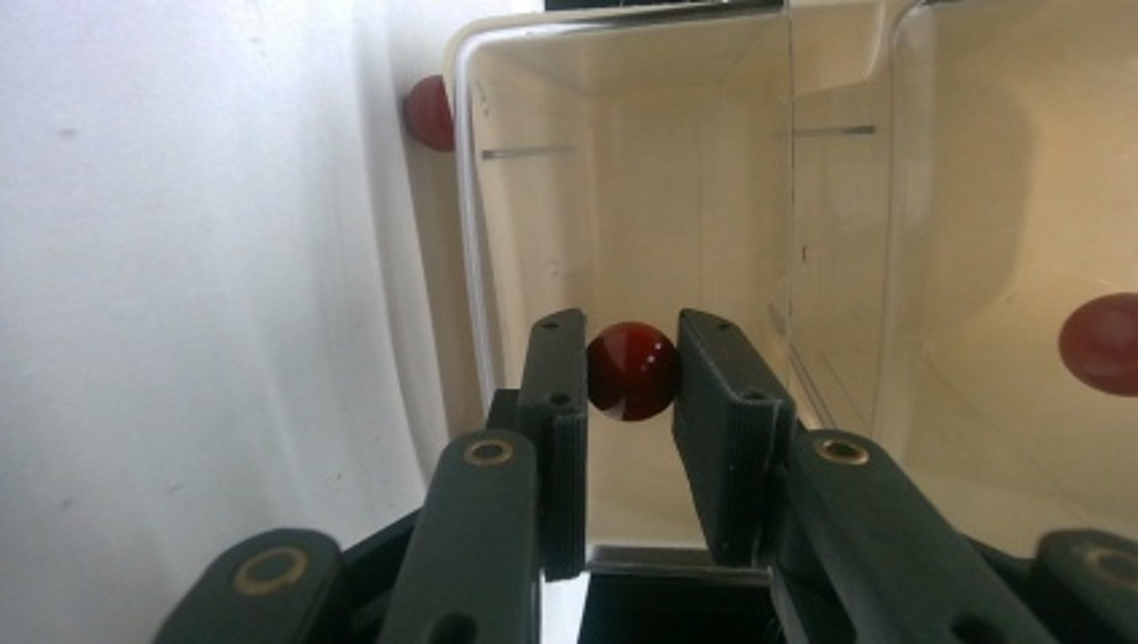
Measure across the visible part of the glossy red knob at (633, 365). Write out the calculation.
Actual size ≈ 1.8 cm
Edge pixels: (633, 323), (633, 419)
Size in pixels = 419 - 323 = 96 px
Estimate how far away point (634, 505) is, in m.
0.157
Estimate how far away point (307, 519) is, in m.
0.100
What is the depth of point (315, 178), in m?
0.102
